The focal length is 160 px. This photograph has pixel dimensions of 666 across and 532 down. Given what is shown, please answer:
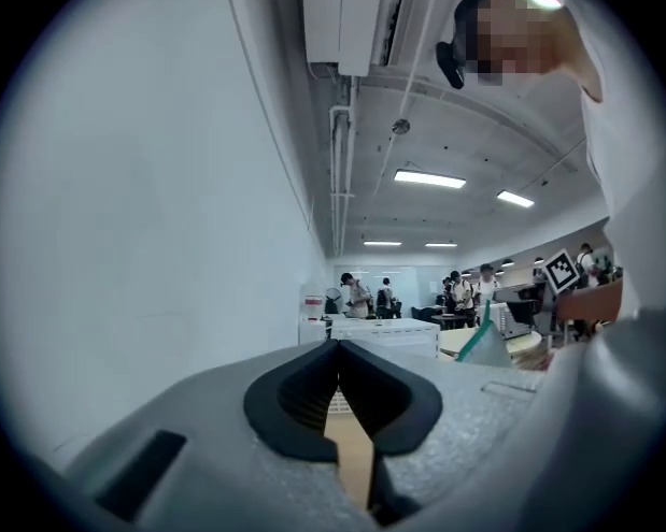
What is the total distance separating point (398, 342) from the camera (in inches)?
22.66

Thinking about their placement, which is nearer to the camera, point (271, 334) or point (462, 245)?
point (271, 334)

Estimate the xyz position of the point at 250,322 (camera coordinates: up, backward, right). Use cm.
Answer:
(-29.4, -76.1, -42.4)

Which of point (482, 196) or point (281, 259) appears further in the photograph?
point (482, 196)

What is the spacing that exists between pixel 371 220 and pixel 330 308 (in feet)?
10.259

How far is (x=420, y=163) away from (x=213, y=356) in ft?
12.755

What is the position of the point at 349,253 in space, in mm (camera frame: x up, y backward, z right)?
(407, -5057, 506)

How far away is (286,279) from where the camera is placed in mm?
1407

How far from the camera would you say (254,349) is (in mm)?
777

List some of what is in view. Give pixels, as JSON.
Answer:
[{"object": "pouch", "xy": [485, 344]}]

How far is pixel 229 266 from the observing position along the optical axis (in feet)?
1.998

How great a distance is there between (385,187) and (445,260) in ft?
11.179

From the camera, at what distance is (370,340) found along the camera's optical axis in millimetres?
586

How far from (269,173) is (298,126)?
1.049 meters

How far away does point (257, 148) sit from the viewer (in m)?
0.730

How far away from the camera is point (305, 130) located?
1.703 m

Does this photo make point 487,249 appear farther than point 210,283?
Yes

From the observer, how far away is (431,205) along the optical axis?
3.994 meters
